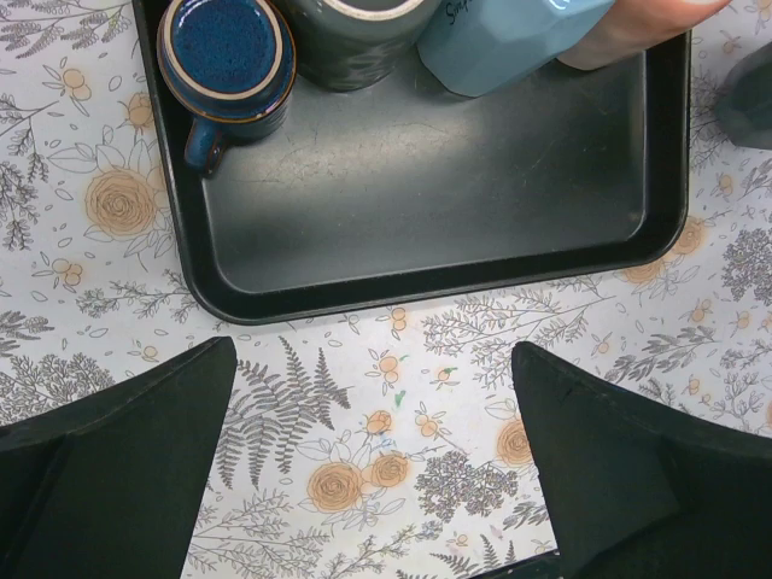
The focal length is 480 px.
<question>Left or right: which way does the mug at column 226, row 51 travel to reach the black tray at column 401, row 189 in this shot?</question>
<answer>Right.</answer>
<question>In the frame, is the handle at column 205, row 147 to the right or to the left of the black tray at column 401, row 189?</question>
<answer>Left.</answer>
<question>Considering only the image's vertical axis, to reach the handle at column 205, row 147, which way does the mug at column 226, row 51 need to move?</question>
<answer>Down.</answer>
